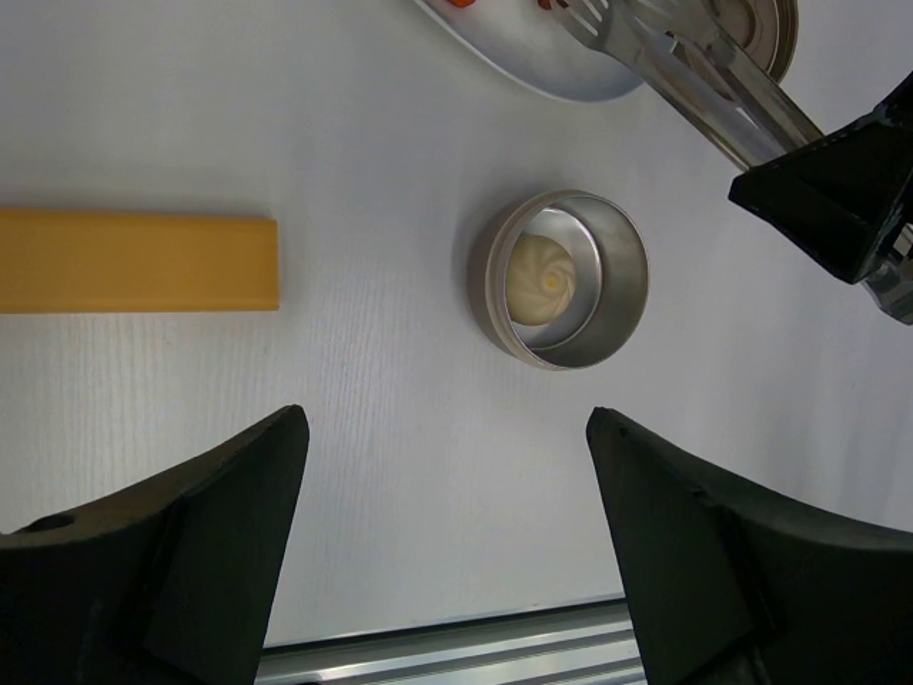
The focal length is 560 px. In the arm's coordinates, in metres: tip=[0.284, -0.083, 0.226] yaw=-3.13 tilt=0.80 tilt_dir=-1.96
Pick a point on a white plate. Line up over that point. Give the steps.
White plate: pixel (518, 36)
Spot straight below the gripper: (323, 331)
Error right in the image: about 0.122 m
Error up in the image: about 0.187 m
Image right, in the arm's axes = (cos(yaw), sin(yaw)) = (cos(-3.13), sin(-3.13)) = (-1.000, -0.012)
Image up, in the arm's axes = (-sin(yaw), cos(yaw)) = (0.012, -1.000)
Move = error right * image right + error up * image up = 0.122 * (-1.000, -0.012) + 0.187 * (0.012, -1.000) = (-0.120, -0.188) m
Target = tip + move = (0.284, -0.083) + (-0.120, -0.188) = (0.164, -0.271) m
Distance to move = sqrt((-0.120)^2 + (-0.188)^2) = 0.223 m
Lined up before the move (within 0.02 m)? 0.223 >= 0.02, so no
